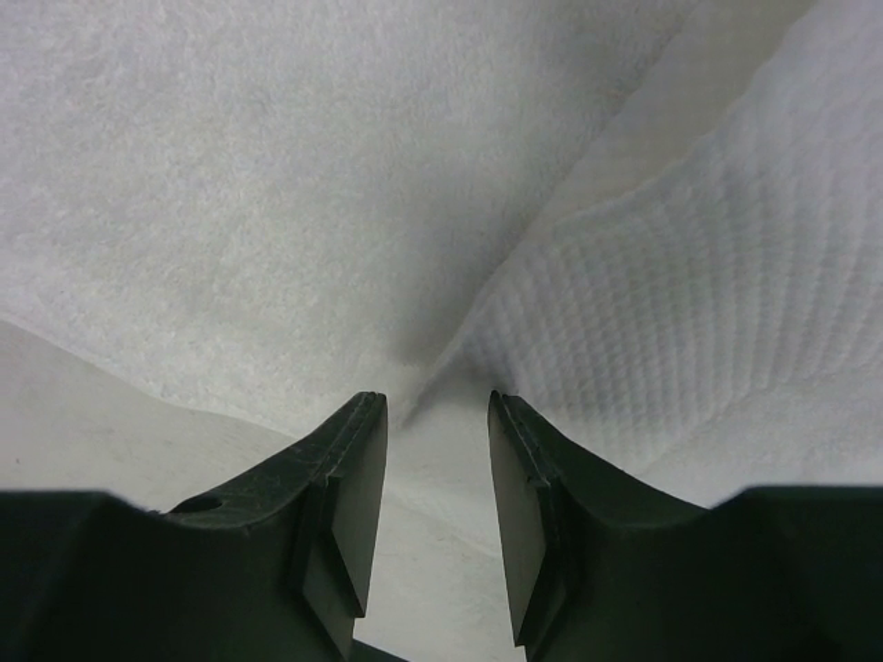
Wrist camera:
Under 0.03 metres from my fingertips to the cloth seen at column 265, row 200?
Answer:
nope
